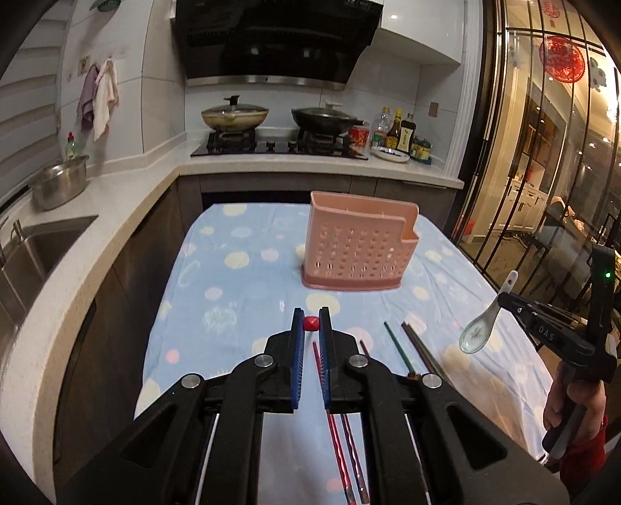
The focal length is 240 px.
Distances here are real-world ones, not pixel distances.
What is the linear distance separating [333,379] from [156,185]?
70.1 cm

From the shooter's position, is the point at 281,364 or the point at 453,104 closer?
the point at 281,364

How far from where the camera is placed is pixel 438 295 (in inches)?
16.34

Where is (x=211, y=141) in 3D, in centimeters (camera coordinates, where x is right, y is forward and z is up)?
(-44.4, 91.7, 49.4)

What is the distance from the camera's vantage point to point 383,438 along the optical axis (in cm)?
4.1

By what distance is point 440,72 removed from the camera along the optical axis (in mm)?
972

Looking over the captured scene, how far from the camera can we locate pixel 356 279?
39.5 cm

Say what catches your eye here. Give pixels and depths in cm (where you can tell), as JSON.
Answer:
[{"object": "pink perforated utensil holder", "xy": [359, 243], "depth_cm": 35.0}, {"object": "red chopstick", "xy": [310, 324], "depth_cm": 12.5}, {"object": "steel pot", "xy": [57, 185]}, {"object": "blue spotted tablecloth", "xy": [240, 279], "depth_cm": 39.1}, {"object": "glass partition", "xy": [542, 154]}]

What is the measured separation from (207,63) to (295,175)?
82.3 cm

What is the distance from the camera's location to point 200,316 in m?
0.32

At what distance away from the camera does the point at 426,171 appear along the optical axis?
1.04 metres

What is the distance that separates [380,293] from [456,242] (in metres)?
1.06

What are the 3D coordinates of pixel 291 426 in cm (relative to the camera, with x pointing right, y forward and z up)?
(-2.1, 21.2, -19.1)

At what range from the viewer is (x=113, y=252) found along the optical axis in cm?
34.7

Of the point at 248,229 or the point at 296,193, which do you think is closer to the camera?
the point at 248,229

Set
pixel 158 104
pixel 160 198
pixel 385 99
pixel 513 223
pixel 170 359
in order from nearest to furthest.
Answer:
pixel 170 359 → pixel 160 198 → pixel 158 104 → pixel 385 99 → pixel 513 223

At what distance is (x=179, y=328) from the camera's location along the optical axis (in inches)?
11.48

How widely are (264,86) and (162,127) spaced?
0.62 metres
